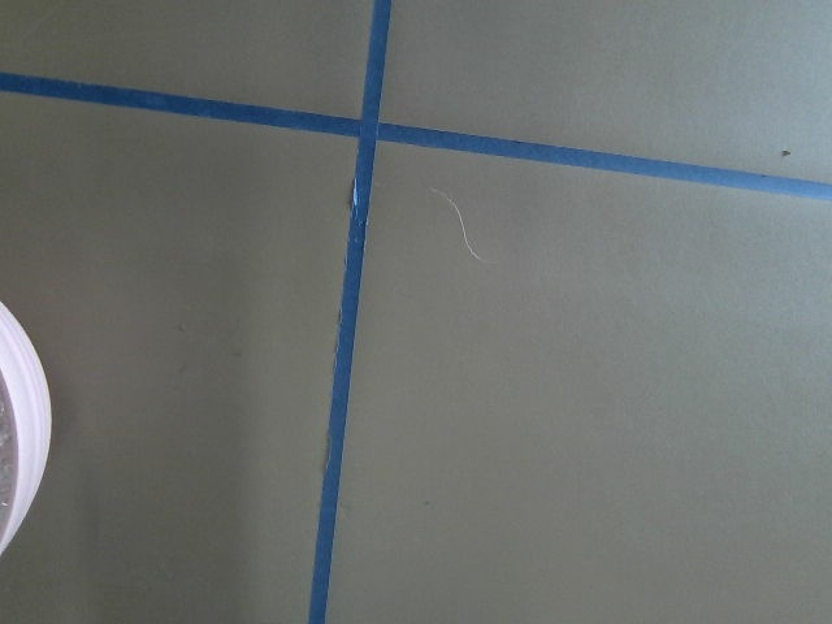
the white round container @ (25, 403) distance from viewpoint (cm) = 26.4
